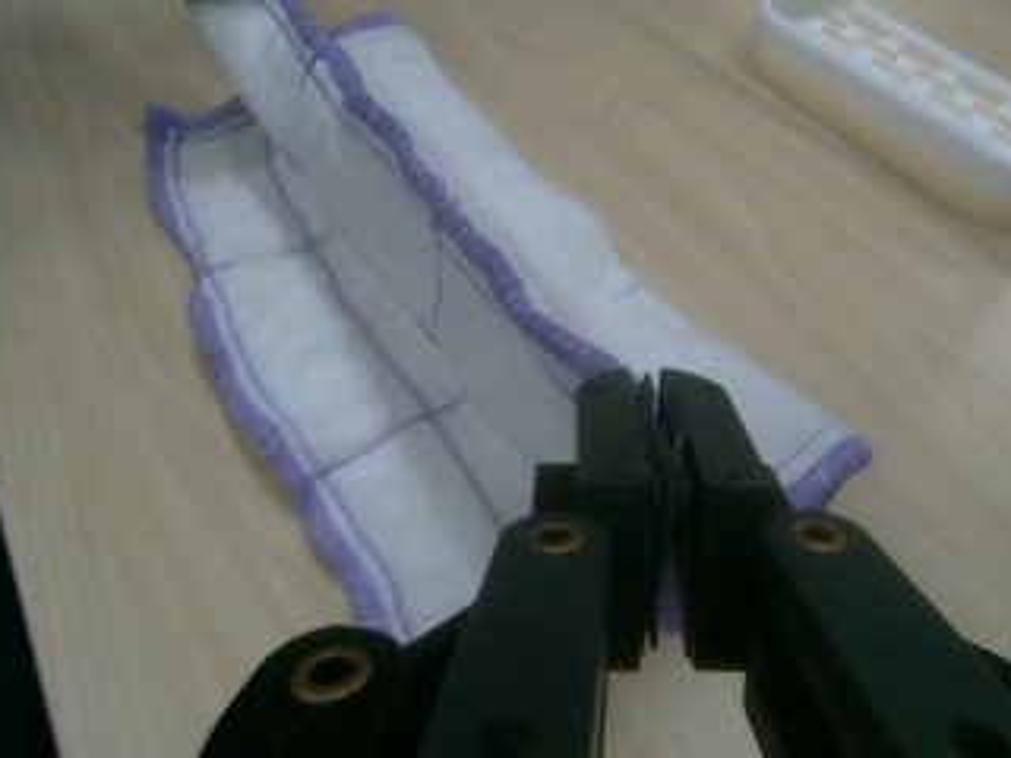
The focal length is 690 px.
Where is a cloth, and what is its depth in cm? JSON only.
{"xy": [415, 295], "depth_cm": 20.7}
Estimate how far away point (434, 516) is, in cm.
18.4
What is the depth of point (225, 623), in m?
0.17
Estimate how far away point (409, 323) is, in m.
0.21
